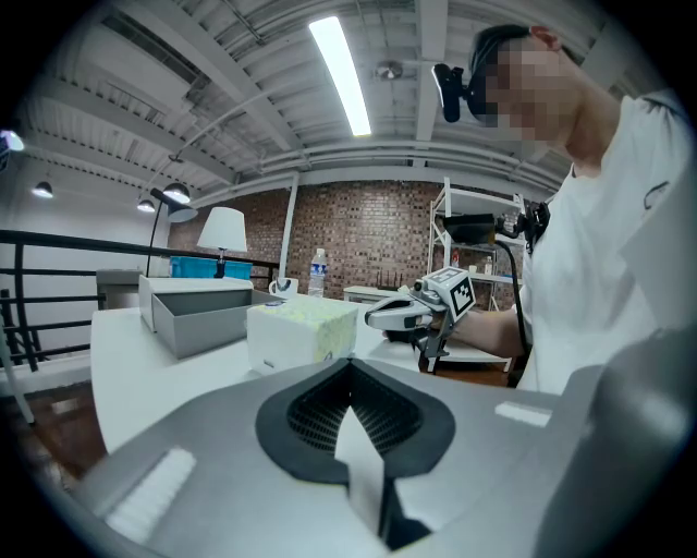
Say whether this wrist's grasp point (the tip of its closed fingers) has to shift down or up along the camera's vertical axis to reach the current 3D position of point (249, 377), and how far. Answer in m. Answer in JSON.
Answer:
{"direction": "down", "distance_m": 0.064}

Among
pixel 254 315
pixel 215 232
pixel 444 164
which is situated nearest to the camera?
pixel 254 315

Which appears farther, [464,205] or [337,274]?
[337,274]

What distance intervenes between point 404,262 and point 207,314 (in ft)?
7.54

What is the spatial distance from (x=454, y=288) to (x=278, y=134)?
282.5 cm

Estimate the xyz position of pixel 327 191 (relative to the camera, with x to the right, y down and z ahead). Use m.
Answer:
(-0.361, -1.496, 2.605)

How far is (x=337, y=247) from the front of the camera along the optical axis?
2515 mm

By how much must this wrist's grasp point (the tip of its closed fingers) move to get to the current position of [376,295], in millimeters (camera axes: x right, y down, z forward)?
(255, 111, 1422)

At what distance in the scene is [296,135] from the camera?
2.11 m

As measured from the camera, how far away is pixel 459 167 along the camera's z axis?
6.733 ft

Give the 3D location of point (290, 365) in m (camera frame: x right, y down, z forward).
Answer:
(-0.059, 0.089, 0.151)

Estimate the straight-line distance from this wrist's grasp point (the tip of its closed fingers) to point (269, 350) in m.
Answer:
0.11

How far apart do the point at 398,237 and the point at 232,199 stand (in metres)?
3.90

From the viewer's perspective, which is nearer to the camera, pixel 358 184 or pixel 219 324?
pixel 219 324

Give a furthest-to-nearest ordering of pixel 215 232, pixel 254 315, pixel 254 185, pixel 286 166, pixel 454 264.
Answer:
pixel 254 185
pixel 286 166
pixel 454 264
pixel 215 232
pixel 254 315

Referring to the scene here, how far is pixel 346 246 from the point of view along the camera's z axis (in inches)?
97.44

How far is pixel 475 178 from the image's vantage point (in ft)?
6.51

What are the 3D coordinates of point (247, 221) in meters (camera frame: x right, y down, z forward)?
(-2.145, -1.213, 3.087)

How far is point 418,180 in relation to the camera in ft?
7.22

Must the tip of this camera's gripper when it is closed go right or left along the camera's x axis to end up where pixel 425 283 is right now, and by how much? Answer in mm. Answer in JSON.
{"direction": "right", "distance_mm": 129}

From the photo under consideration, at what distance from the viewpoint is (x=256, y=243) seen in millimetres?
2983

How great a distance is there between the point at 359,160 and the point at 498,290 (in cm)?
293.9

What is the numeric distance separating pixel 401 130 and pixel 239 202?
360.2cm

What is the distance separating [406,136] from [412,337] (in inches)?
112.80

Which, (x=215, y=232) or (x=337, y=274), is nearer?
(x=215, y=232)

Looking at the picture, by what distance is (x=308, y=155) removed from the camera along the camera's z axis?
2339 millimetres

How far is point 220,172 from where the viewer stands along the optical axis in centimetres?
277.7
